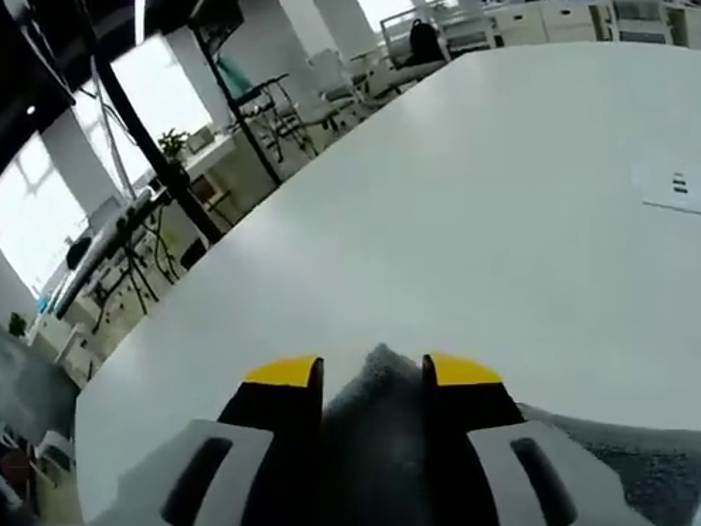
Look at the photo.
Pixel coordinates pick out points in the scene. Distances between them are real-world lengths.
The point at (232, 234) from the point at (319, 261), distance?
about 8.2 inches
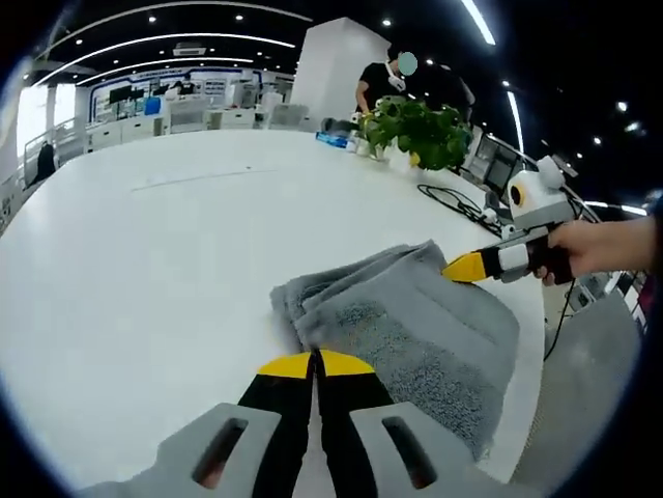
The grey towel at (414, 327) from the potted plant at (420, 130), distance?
about 24.7 inches
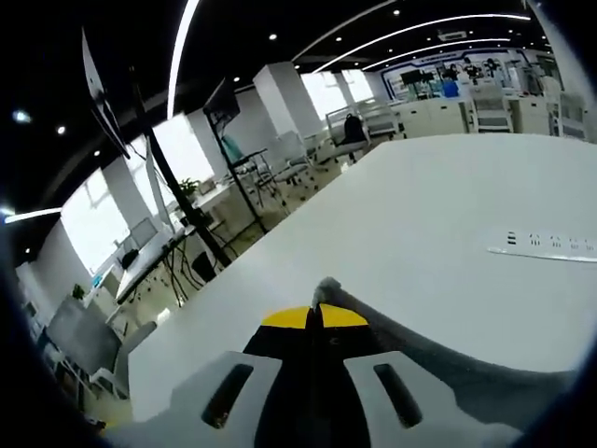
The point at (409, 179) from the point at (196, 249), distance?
about 87.2 inches
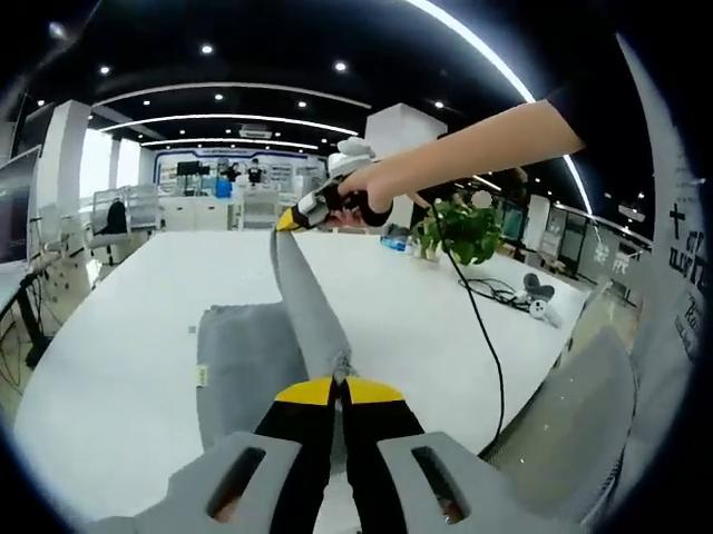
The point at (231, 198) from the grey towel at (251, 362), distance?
about 131.0 inches
